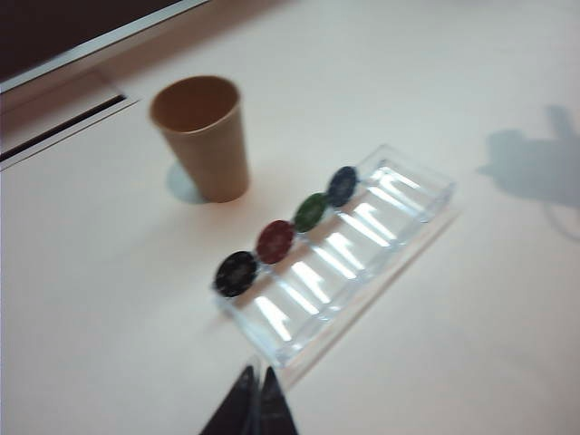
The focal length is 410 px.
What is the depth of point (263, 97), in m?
0.479
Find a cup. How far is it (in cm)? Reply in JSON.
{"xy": [204, 136], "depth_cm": 30.9}
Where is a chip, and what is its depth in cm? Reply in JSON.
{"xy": [236, 273], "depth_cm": 30.3}
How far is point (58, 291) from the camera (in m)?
0.334
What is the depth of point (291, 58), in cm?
52.7
